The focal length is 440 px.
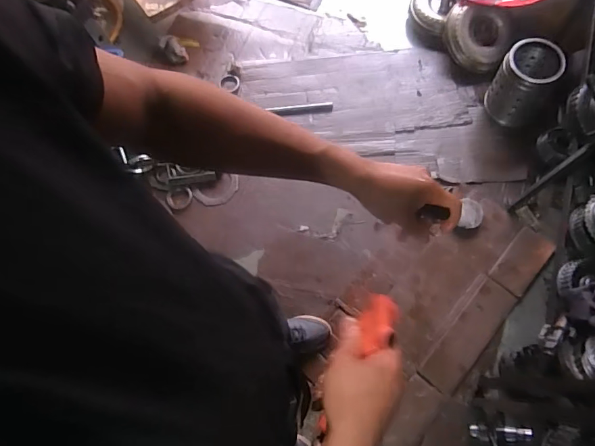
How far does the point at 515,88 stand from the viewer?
143.3 centimetres

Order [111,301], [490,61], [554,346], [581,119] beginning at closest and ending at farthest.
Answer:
[111,301] → [554,346] → [581,119] → [490,61]

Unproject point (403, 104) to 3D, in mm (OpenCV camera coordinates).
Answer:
(393, -436, 1598)

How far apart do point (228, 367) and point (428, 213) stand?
306 mm

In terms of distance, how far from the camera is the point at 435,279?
1372 millimetres

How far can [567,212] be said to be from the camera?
1.103 m

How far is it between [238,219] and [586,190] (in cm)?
102.4

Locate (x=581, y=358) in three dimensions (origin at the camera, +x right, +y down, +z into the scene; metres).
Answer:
(0.575, 0.274, 0.864)

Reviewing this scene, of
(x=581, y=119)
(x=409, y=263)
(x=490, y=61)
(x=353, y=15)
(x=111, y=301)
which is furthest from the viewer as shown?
(x=353, y=15)

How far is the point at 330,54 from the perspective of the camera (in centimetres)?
169.1

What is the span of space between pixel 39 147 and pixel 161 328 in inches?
4.77

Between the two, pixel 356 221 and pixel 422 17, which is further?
pixel 422 17

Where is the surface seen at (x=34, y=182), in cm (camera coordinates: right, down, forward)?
(-12.7, -2.0, 22.2)

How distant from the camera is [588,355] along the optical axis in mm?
847

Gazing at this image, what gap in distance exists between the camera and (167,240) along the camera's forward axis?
302mm

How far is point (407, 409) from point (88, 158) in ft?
3.917

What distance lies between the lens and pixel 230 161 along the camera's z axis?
1.531 ft

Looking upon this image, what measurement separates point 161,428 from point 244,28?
174.0 centimetres

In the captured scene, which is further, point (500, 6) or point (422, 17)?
point (422, 17)

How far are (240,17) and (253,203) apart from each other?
80.6cm

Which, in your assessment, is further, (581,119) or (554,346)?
(581,119)

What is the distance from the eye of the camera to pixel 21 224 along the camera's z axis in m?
0.210

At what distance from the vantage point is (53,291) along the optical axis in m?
0.216
